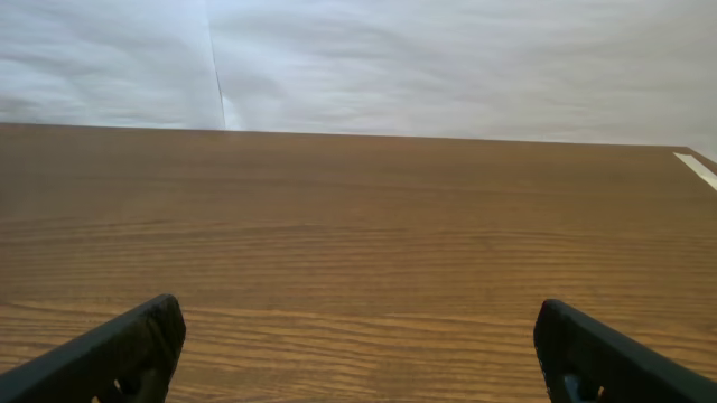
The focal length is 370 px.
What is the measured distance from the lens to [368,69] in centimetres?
57.7

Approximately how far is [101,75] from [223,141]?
224 millimetres

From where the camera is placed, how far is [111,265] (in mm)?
352

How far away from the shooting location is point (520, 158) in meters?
0.578

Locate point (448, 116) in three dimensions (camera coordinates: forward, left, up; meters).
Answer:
(0.618, -0.155, 0.149)

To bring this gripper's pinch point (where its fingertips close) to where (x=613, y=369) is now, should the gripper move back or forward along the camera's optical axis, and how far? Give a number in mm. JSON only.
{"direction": "back", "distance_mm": 29}

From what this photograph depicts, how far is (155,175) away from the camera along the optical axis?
50.0 centimetres

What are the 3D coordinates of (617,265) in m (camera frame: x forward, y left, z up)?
(0.373, -0.268, -0.062)

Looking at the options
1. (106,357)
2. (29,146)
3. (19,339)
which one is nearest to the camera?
(106,357)

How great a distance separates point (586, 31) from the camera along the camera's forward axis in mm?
542

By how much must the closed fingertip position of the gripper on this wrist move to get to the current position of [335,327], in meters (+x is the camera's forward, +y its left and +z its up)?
(0.201, 0.018, -0.069)

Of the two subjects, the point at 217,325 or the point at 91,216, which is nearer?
the point at 217,325

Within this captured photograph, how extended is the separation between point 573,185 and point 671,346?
26.4cm

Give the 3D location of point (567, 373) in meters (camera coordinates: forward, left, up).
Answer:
(0.086, -0.049, -0.040)

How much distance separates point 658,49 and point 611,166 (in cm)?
18.8

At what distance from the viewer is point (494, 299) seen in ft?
1.083

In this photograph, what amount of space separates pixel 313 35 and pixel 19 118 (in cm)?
53.7

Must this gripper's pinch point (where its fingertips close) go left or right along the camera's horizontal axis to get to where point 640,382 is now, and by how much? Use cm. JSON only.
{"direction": "right", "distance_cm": 5.0}

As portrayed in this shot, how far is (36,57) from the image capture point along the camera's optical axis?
57.5cm

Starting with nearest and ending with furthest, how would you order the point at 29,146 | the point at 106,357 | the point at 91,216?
the point at 106,357 → the point at 91,216 → the point at 29,146

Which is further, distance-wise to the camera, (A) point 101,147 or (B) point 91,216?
(A) point 101,147

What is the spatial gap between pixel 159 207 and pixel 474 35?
1.635 feet

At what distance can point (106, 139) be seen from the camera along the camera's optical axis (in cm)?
59.1

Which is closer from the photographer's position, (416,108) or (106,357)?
(106,357)

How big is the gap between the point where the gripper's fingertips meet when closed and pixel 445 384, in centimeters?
20.0

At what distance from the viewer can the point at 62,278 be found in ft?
1.106

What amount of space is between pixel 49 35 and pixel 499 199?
2.313 ft
